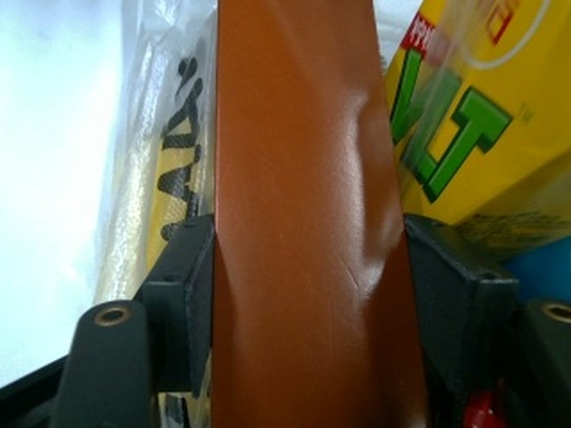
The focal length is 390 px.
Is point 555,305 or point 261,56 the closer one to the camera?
point 555,305

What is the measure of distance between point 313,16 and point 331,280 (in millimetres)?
70

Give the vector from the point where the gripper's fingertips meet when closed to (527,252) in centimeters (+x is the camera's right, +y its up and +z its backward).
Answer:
(6.7, -0.3, -0.6)

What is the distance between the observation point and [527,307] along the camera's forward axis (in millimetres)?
66

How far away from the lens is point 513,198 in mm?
79

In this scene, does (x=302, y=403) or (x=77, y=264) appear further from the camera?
(x=77, y=264)

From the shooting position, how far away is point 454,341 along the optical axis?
0.073m

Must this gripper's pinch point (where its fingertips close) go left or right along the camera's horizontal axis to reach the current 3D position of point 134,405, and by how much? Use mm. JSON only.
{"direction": "left", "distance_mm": 24}

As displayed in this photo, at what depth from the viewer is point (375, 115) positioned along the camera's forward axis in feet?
0.317

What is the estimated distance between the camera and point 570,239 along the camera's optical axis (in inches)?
4.26

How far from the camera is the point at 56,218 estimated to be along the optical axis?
0.145 meters

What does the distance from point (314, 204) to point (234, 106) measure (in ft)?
0.102

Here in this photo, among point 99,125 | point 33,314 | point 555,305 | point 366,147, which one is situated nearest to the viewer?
point 555,305

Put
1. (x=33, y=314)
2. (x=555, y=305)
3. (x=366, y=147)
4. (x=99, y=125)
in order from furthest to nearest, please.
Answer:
(x=99, y=125), (x=33, y=314), (x=366, y=147), (x=555, y=305)

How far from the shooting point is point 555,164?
0.066m

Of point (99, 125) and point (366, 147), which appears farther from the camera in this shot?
point (99, 125)

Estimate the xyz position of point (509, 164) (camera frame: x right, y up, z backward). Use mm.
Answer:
(42, 9, -74)

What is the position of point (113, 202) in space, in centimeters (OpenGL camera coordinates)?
(-6.8, 0.5, -15.0)

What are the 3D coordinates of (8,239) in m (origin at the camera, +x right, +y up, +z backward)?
(-0.104, -0.010, -0.141)

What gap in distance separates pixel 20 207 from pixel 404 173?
14.0cm

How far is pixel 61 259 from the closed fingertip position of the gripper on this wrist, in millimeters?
94

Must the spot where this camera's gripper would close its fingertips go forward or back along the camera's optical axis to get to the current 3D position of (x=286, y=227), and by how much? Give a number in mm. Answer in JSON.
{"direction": "back", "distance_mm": 26}

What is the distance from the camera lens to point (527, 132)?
7.0 centimetres

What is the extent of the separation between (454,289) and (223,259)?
46 mm

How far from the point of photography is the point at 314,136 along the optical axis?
0.306 feet
